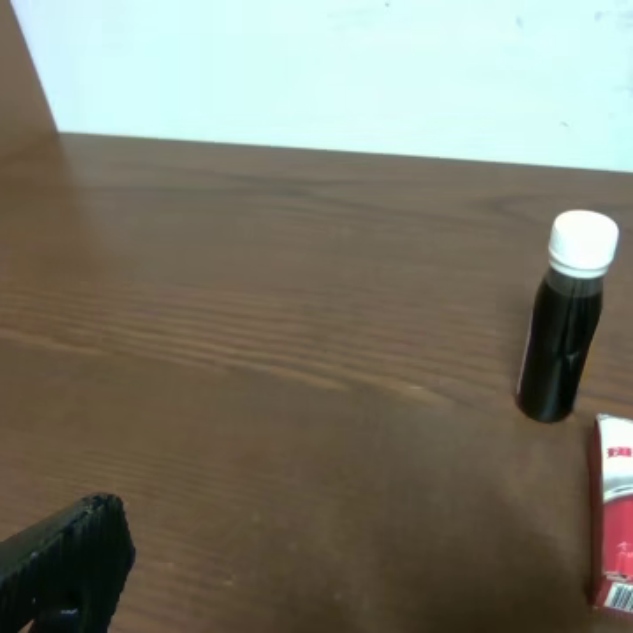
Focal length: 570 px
Input: How far is it from the fingertips to the bottle at [584, 231]?
Output: 19 cm.
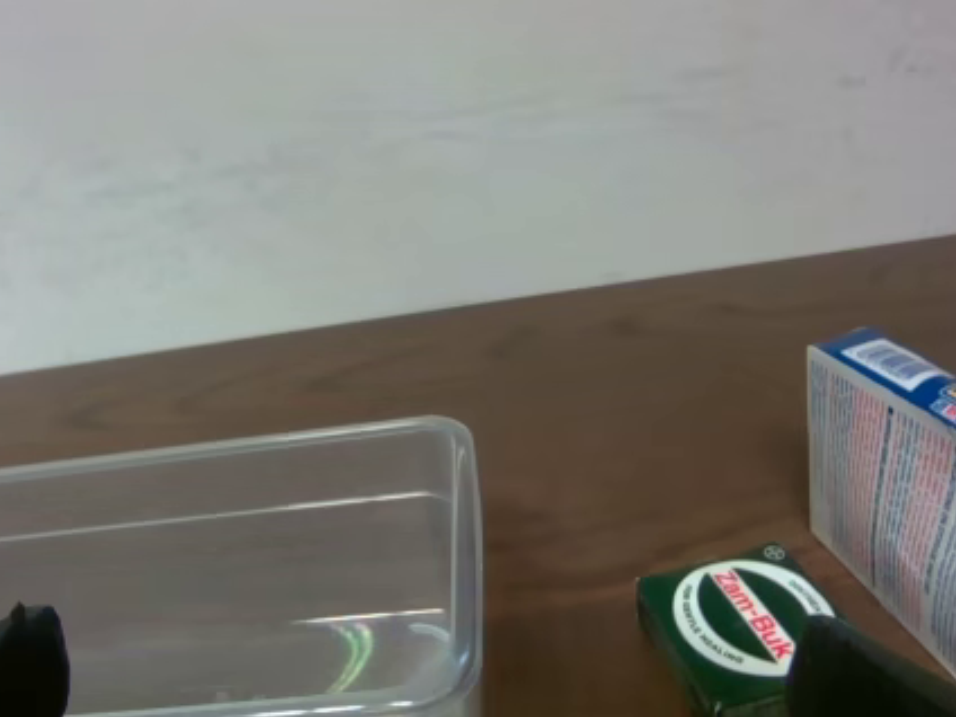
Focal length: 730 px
Input: How far is it from the fingertips to the green box at [727, 609]?
Output: 21 cm.
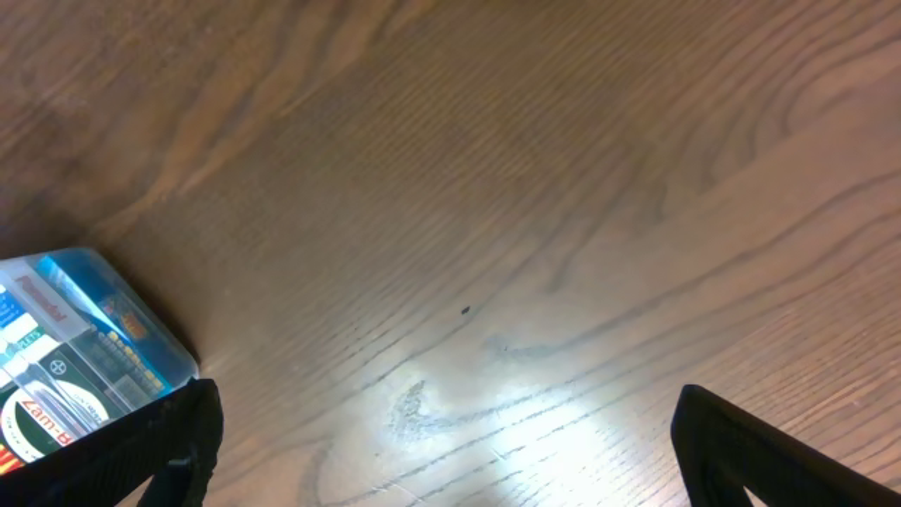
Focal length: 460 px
Input: How far is it from the fingertips to the container at [95, 359]?
Output: 24 cm.
